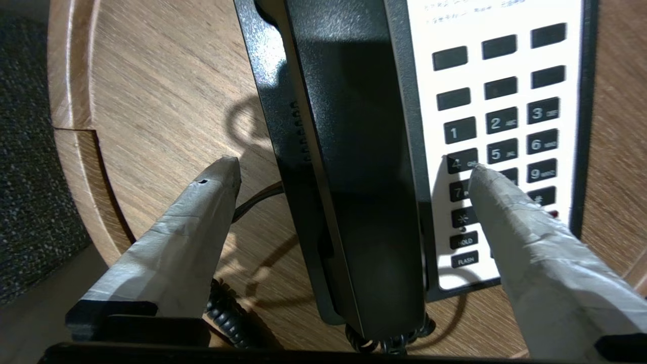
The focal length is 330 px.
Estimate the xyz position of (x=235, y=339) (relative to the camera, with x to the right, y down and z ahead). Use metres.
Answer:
(-0.056, 0.095, 0.203)

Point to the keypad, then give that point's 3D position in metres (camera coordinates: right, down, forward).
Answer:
[498,127], at (0.081, -0.028, 0.155)

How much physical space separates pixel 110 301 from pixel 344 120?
0.09 metres

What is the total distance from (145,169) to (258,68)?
101 millimetres

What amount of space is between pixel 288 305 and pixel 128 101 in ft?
0.51

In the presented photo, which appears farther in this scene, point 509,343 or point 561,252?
point 509,343

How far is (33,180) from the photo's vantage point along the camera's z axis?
11.67 inches

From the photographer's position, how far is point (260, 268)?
20.9 centimetres

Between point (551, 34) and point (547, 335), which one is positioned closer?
point (547, 335)

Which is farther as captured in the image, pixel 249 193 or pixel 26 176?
pixel 26 176

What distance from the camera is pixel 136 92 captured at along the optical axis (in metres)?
0.18

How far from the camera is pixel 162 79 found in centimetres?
17.7

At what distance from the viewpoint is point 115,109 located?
0.592ft

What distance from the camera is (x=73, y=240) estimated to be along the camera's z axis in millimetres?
316

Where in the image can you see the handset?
(354, 167)

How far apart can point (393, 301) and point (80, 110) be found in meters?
0.19

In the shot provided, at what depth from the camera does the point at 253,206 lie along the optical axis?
19.4 cm

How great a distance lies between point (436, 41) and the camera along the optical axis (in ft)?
0.46

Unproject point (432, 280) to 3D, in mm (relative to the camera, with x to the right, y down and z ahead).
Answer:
(59, 52, 182)
